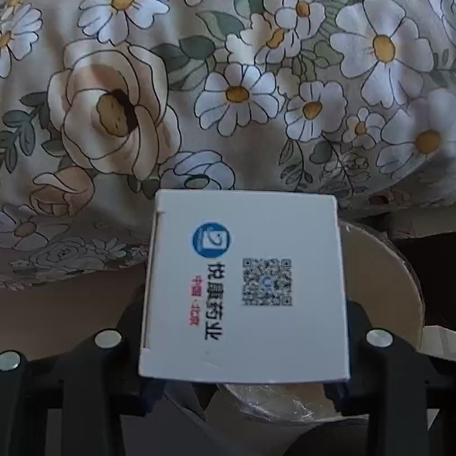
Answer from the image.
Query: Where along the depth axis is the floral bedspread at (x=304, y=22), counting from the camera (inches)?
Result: 8in
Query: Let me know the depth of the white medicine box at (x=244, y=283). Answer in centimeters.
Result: 7cm
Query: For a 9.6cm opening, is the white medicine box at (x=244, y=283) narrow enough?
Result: yes
